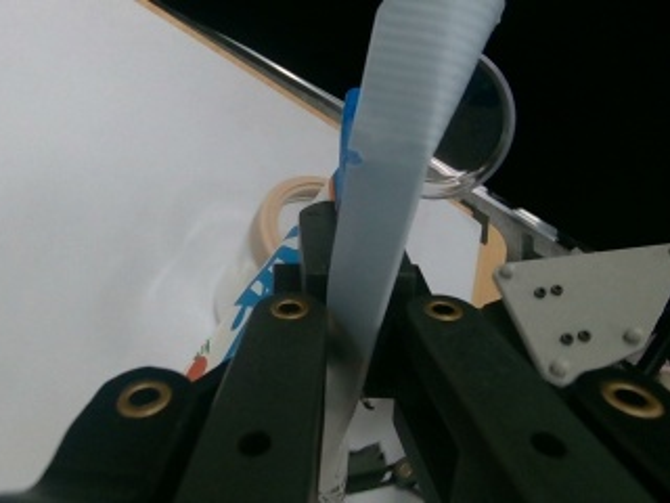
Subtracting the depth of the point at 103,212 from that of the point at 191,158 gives 6 centimeters.
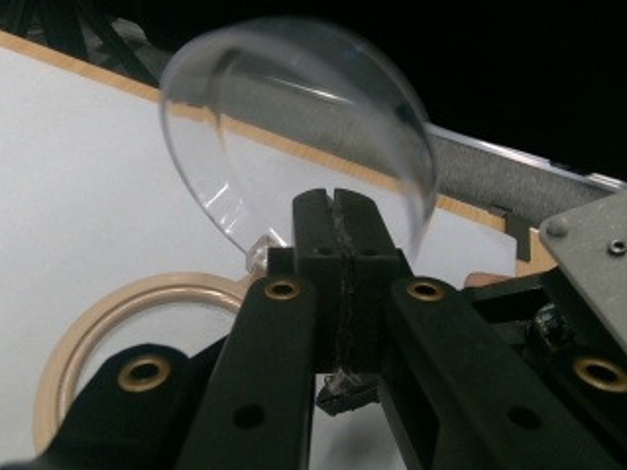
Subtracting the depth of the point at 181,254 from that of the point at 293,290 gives -19 centimeters.
